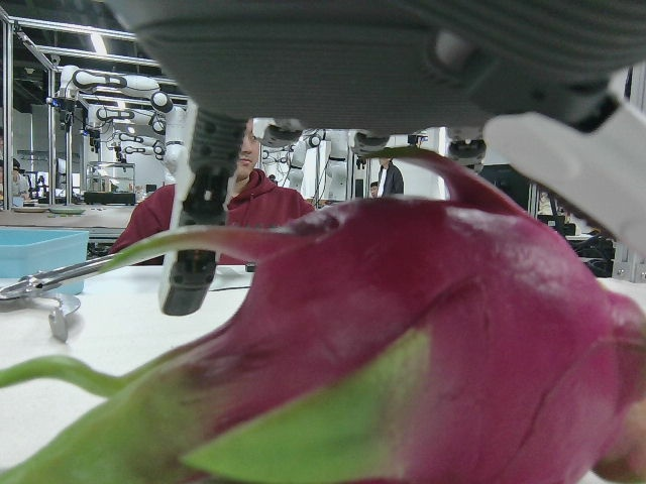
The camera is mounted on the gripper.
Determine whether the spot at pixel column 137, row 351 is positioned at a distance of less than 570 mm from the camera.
Yes
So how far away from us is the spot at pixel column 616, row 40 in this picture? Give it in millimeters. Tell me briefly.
Depth: 64 mm.
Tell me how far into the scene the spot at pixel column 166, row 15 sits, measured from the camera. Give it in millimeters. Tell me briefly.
Depth: 73 mm.
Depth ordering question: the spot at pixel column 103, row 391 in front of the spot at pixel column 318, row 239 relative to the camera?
No
